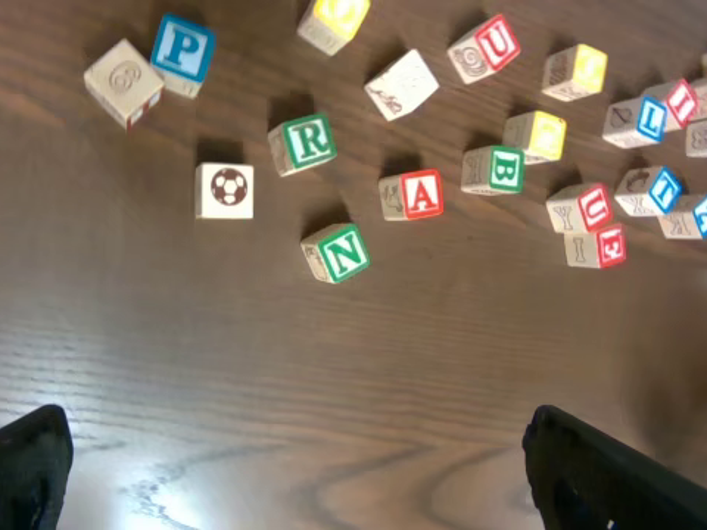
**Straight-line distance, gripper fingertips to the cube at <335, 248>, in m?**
0.210m

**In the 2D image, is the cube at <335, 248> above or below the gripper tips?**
Above

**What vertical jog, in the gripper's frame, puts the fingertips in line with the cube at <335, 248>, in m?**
0.049m down

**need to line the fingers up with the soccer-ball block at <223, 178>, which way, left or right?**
Left

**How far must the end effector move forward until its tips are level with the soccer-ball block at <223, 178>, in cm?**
19.5cm

